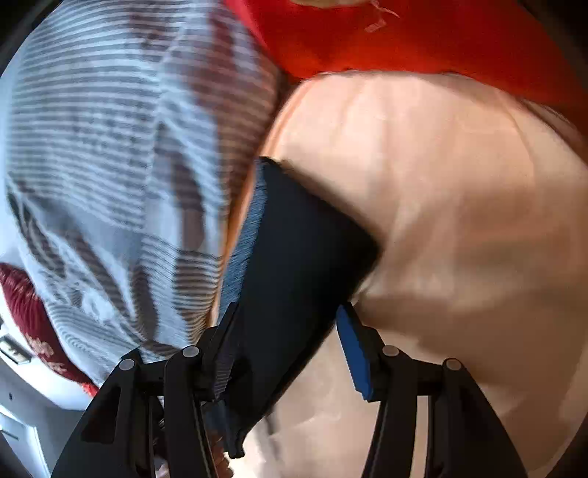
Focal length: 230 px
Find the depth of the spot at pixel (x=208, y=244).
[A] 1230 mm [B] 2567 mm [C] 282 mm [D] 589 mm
[C]
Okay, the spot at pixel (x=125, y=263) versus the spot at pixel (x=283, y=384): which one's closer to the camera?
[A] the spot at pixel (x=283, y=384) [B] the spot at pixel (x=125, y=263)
[A]
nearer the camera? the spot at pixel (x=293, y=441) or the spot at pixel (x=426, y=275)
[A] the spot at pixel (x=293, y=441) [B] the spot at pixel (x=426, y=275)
[B]
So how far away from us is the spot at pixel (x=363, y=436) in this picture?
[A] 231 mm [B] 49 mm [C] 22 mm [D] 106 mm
[D]
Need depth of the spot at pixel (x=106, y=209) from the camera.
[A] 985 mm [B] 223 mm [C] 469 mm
[B]
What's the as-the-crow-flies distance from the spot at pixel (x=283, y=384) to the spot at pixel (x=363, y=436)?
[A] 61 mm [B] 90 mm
[B]
